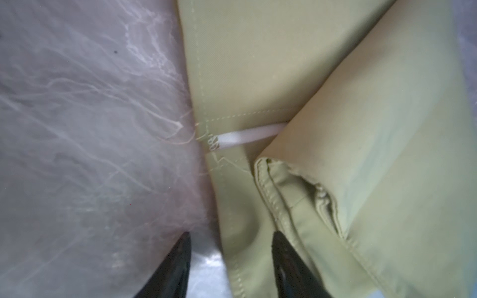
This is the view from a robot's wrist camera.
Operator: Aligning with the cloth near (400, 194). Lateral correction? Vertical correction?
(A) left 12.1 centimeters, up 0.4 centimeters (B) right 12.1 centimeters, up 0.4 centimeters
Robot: (B)
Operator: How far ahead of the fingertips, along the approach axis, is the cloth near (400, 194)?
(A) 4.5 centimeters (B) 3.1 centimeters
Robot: (B)
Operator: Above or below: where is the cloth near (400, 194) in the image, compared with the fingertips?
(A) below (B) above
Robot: (B)
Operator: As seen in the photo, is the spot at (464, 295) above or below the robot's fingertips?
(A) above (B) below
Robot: (B)
